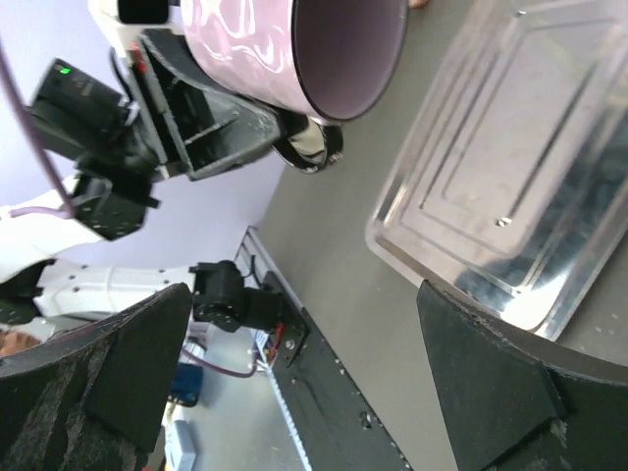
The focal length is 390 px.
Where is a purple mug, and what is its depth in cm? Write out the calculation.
Location: (312, 58)
Opposite edges: (196, 60), (396, 60)
Size in pixels = 396 - 196 = 200 px
Real size ≈ 10.7 cm
Depth = focal length * real size / size in pixels = 390 * 10.7 / 200 = 20.9 cm
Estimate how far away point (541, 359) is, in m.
0.079
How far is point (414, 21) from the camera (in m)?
0.532
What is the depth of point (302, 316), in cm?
56.8
